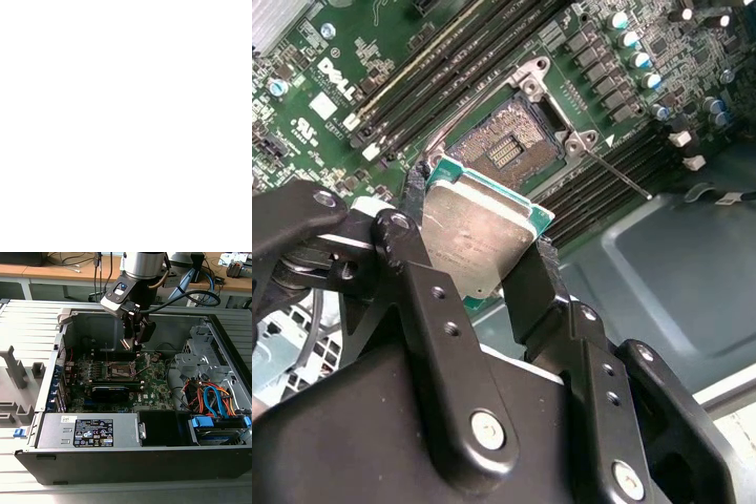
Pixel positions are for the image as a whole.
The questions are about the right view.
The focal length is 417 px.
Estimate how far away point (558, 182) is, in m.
0.28
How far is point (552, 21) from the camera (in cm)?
23.2
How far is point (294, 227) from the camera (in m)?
0.09
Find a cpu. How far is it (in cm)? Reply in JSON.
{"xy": [478, 232], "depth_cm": 14.3}
